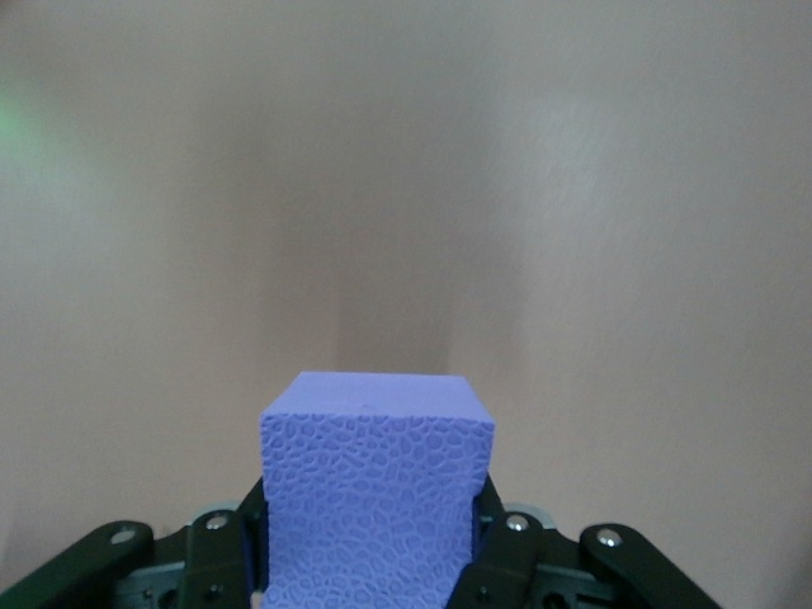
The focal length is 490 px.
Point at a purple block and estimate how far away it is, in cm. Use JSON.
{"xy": [376, 459], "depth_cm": 12.8}
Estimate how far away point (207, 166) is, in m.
0.322
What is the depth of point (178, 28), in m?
0.351
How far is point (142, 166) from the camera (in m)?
0.329
